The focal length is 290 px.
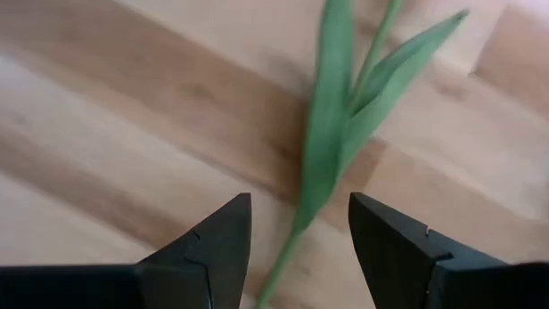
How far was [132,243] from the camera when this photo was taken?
126 mm

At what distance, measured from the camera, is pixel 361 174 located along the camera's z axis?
127 millimetres

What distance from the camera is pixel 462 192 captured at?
0.420ft

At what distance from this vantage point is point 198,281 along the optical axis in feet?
0.171

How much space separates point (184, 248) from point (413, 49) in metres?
0.118

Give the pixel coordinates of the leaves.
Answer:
(344,119)

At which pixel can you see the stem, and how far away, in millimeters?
[285,248], 125 millimeters

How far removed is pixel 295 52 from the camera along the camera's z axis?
12.6 centimetres

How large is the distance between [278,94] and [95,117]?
0.262 ft

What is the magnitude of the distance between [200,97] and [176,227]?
0.188 ft

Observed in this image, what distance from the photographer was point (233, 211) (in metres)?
0.086

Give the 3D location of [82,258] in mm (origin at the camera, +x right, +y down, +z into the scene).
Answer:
(-83, 45, 125)

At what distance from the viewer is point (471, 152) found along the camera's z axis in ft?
0.420

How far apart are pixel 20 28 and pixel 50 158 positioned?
5.7 cm

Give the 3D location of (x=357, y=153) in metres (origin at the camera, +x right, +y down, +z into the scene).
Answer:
(0.036, 0.000, 0.126)

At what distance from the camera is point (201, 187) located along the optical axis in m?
0.126
